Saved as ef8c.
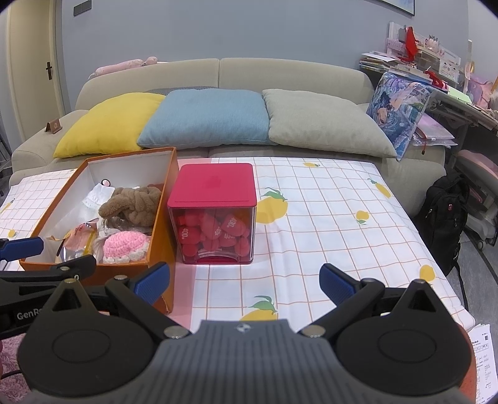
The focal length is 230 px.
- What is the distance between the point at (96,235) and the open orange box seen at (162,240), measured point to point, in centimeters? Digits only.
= 12.4
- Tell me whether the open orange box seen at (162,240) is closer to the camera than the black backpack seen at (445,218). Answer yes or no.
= yes
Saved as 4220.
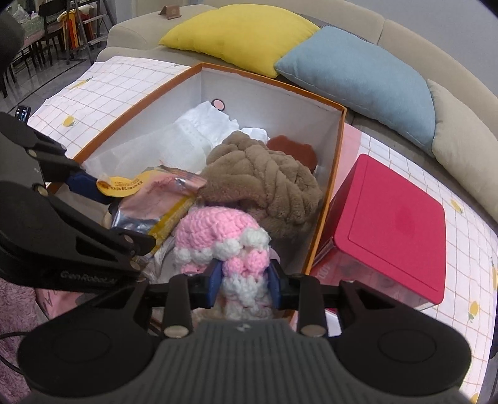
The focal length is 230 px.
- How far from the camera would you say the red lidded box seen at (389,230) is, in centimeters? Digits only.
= 16.0
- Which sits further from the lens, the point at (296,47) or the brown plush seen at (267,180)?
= point at (296,47)
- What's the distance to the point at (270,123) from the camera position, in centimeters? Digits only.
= 32.3
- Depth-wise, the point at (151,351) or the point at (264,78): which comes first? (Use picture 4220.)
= point at (151,351)
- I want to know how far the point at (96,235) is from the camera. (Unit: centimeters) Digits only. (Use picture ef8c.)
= 31.0
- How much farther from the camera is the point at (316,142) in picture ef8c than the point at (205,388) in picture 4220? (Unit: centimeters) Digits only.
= 62.4
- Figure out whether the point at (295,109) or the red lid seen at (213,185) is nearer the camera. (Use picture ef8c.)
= red lid seen at (213,185)
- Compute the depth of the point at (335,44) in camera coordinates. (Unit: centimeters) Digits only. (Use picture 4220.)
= 47.6
